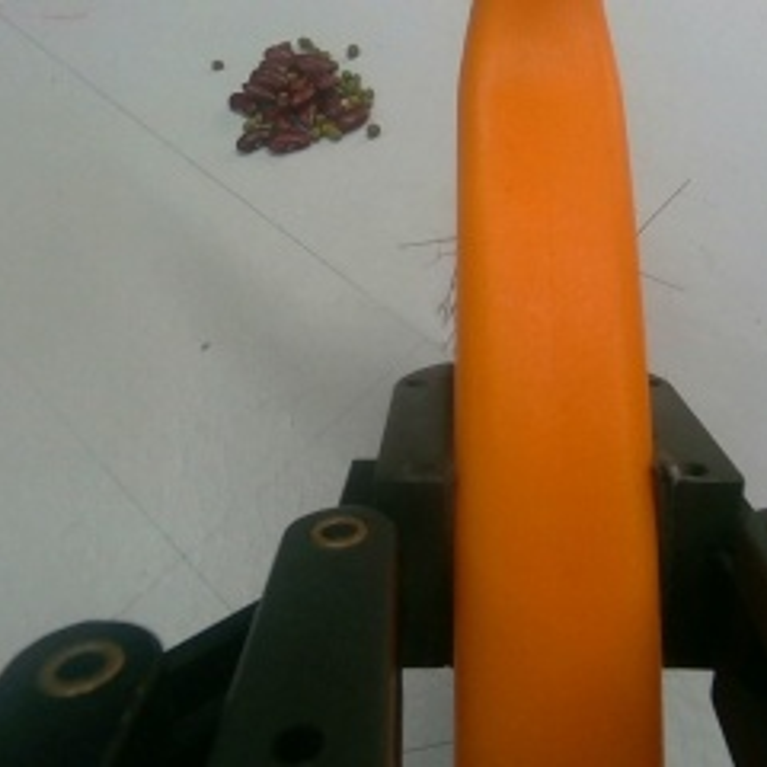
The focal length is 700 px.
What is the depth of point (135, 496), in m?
0.192
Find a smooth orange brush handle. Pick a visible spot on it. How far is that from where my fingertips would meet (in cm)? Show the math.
Where the fingertips would meet: at (520, 423), depth: about 11.2 cm
Smooth orange brush handle: at (557, 573), depth: about 7.4 cm
Ahead = object depth - fingertip depth = 7.4 - 11.2 = -3.8 cm
Right of the fingertips: about 0.1 cm
Down from the fingertips: about 1.4 cm
Distance = sqrt(ahead^2 + right^2 + down^2) = sqrt((-3.8)^2 + 0.1^2 + 1.4^2) = 4.1 cm
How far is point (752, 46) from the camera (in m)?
0.285
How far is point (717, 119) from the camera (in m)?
0.262
